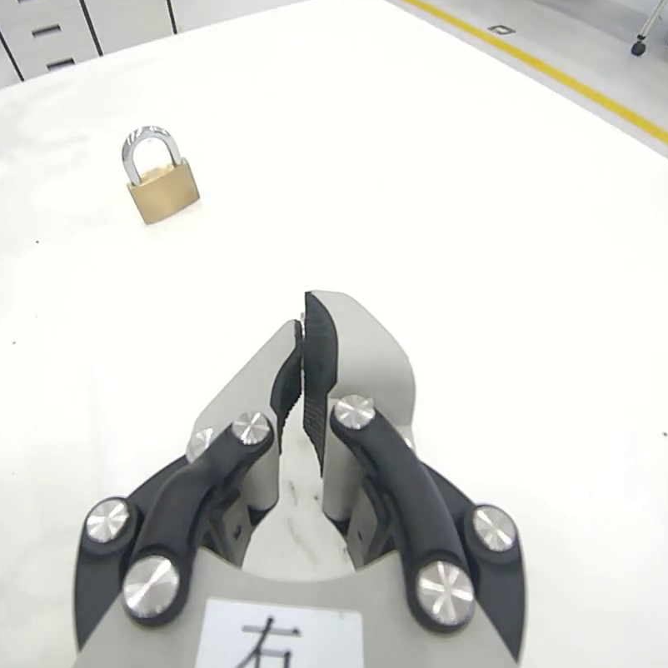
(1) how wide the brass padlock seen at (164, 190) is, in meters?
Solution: 0.041 m.
